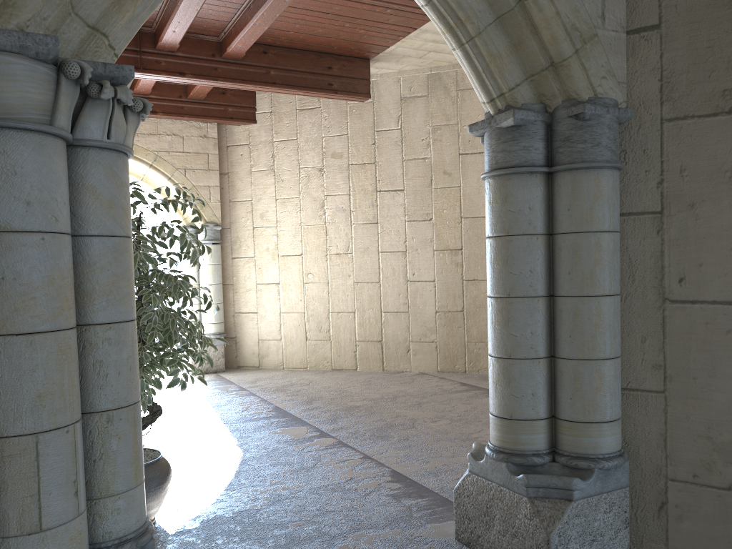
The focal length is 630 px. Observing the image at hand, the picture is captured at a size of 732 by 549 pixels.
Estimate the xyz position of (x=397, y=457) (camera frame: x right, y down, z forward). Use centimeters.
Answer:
(20, 96, 395)

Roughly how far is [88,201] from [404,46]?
17.0 feet

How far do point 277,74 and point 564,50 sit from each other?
4.37m

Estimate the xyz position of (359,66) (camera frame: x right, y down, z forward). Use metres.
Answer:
(-0.06, -2.43, 6.47)

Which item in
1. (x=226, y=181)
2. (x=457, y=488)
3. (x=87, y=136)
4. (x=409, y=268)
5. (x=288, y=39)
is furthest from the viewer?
(x=226, y=181)

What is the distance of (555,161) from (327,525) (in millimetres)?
1881

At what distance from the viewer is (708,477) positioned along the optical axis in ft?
7.68

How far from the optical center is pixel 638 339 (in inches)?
96.3

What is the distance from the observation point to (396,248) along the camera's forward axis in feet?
23.3

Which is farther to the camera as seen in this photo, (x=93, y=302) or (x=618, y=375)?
(x=618, y=375)

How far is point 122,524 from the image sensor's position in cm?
172

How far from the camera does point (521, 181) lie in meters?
2.34

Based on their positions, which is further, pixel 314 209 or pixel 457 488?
pixel 314 209

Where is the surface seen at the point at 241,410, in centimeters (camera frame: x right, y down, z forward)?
(-107, 91, 542)

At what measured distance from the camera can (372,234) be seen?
718cm

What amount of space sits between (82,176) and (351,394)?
4.51 m

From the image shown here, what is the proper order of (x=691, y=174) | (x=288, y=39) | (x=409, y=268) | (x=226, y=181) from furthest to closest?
(x=226, y=181) > (x=409, y=268) > (x=288, y=39) > (x=691, y=174)

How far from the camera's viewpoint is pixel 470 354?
6.94 m

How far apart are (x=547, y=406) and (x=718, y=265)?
2.60ft

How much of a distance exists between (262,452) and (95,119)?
2.89 m

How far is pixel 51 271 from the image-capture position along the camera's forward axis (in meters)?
1.48

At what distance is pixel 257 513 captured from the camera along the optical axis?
310cm

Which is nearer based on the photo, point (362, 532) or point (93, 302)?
point (93, 302)
